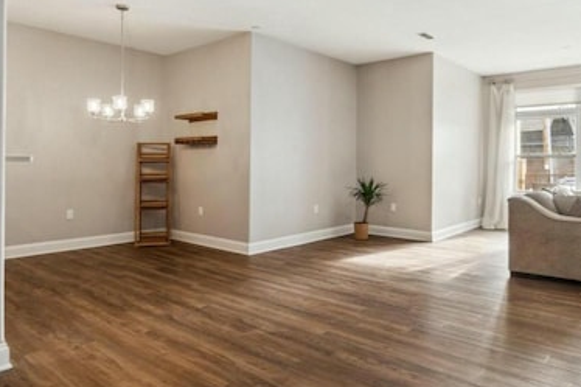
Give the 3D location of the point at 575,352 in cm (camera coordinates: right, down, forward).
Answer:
(173, 95, 279)

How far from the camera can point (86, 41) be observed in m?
5.64

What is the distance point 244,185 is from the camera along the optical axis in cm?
545

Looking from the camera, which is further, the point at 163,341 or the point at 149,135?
the point at 149,135

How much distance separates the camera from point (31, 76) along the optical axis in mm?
5152

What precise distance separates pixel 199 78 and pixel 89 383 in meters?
4.51

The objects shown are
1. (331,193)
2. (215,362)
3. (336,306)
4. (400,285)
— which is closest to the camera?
(215,362)

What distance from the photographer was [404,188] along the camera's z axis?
6.70 metres

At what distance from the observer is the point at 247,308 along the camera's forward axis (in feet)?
11.5

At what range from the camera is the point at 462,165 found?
23.9 ft

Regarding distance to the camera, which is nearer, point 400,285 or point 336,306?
point 336,306

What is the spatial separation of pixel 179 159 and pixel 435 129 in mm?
3762

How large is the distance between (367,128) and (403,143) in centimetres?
70

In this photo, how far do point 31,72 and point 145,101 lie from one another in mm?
1552

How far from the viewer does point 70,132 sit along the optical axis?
554 centimetres

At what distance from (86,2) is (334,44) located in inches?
123

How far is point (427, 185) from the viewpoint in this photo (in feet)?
21.2

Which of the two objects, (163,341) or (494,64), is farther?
(494,64)

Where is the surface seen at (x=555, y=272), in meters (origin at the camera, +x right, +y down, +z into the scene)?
(2.53, 0.75, 4.34)

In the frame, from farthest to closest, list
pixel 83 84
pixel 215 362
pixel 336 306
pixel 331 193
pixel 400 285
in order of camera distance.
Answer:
pixel 331 193 > pixel 83 84 > pixel 400 285 > pixel 336 306 > pixel 215 362

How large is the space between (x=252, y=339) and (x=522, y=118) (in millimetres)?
6844

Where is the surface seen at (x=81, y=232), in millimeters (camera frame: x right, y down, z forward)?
(-2720, 492, 5716)

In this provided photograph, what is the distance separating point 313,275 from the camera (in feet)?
14.8
